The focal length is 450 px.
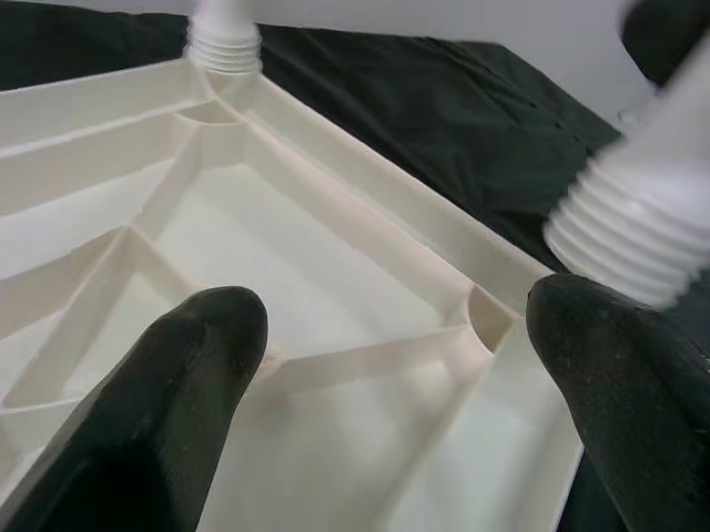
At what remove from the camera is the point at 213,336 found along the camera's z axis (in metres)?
0.076

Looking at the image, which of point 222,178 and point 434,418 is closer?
point 434,418

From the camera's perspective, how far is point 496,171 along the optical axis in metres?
0.410

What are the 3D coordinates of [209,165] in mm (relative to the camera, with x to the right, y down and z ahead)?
(-90, -62, 275)

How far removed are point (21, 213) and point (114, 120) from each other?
0.230 feet

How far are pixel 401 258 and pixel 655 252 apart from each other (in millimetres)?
116

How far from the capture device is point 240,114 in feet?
0.936

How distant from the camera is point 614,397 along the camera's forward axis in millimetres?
72

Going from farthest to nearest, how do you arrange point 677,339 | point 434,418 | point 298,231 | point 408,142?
point 408,142, point 298,231, point 434,418, point 677,339

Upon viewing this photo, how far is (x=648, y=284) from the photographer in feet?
0.583

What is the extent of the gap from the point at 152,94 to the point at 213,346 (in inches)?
9.08

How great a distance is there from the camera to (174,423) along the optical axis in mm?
60

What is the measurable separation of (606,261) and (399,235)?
0.327 feet

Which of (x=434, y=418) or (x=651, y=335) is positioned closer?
(x=651, y=335)

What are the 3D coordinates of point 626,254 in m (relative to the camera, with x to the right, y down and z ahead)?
(0.106, -0.005, 0.177)

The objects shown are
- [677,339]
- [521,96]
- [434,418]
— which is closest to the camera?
[677,339]

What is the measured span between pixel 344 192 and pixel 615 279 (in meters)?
0.142

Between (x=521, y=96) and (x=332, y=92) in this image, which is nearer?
(x=332, y=92)

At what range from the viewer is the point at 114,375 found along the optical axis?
66 millimetres

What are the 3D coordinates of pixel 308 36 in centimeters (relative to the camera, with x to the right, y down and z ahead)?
(-5.6, -27.2, 52.6)

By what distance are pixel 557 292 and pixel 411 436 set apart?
0.118 metres

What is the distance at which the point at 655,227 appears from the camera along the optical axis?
0.558ft

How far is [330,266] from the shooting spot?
242 millimetres
